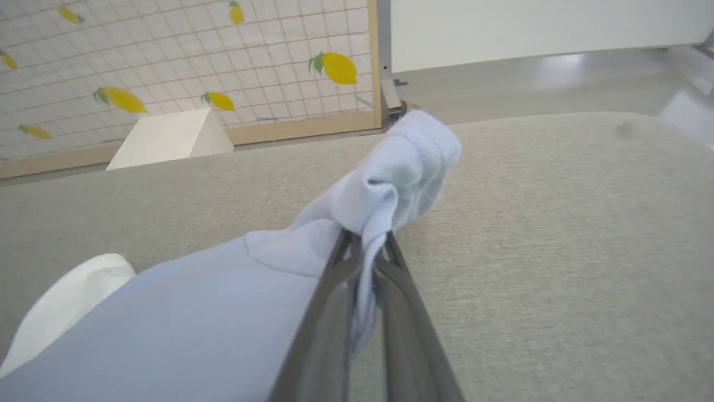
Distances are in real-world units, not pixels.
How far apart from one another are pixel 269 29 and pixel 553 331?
0.73 meters

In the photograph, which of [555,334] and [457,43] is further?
[457,43]

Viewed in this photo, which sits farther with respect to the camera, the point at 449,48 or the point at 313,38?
the point at 449,48

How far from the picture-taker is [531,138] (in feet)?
0.91

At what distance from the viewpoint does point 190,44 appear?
63.3 centimetres

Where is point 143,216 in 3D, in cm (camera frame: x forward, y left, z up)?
(25.3, 20.1, -1.6)

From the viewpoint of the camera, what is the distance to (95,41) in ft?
1.99

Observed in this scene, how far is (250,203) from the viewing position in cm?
24.9

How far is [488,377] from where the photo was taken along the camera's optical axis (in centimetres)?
15.0

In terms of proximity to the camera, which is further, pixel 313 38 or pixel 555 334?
pixel 313 38

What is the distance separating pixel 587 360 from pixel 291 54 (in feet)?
2.44

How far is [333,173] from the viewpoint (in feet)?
0.87

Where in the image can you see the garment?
(390, 173)

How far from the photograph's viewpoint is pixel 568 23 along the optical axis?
81.2 centimetres

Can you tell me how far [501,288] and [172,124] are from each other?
86.4 centimetres

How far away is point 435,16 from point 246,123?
0.63 metres

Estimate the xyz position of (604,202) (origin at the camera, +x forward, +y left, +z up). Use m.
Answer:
(0.218, -0.200, -0.002)

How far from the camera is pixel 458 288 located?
18.2cm
